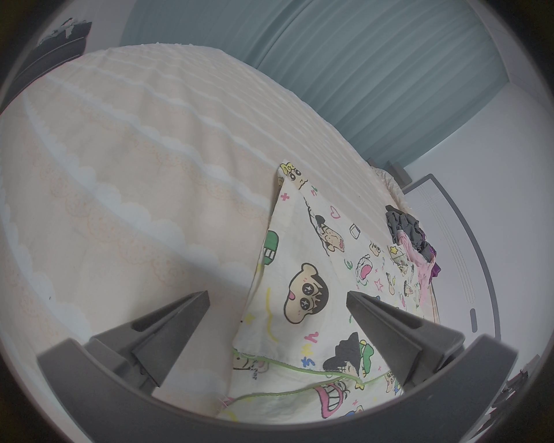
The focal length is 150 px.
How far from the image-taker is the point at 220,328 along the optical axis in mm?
77

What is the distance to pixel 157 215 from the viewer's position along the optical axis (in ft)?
0.28

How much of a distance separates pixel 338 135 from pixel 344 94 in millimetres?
526

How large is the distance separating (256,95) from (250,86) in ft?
0.25

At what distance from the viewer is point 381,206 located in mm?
531

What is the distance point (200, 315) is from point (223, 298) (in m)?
0.02

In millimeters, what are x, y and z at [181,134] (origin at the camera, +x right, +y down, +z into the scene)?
(-100, -92, 127)

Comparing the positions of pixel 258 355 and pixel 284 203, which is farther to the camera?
pixel 284 203

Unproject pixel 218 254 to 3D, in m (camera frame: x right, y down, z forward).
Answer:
(-0.040, 0.023, 0.100)

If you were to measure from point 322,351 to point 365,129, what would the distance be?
5.159ft

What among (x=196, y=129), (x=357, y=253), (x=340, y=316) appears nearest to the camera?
(x=340, y=316)

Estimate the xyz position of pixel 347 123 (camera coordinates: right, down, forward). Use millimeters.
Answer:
(626, -860, 1090)

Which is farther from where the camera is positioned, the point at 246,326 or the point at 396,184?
the point at 396,184

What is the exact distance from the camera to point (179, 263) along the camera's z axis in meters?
0.08

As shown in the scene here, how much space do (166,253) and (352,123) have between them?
5.004 feet

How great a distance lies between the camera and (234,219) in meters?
0.12

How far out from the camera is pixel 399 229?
0.46 m

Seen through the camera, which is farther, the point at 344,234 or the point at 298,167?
the point at 298,167

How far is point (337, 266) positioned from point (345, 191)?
0.715ft

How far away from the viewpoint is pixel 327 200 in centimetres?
24.2

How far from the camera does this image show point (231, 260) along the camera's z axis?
0.10 metres

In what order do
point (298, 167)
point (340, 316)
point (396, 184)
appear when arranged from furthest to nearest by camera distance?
point (396, 184)
point (298, 167)
point (340, 316)

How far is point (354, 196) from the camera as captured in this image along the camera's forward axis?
13.83 inches
